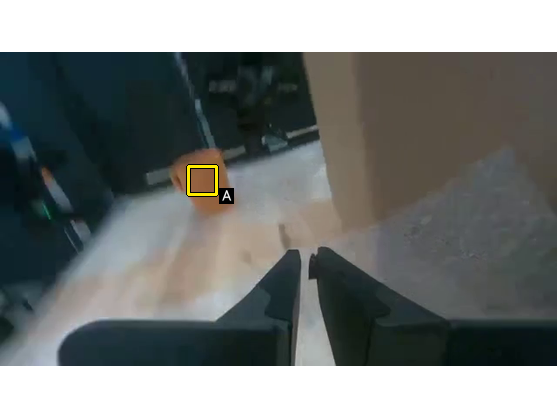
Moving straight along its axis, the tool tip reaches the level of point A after 0.38 metres.
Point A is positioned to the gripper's left.
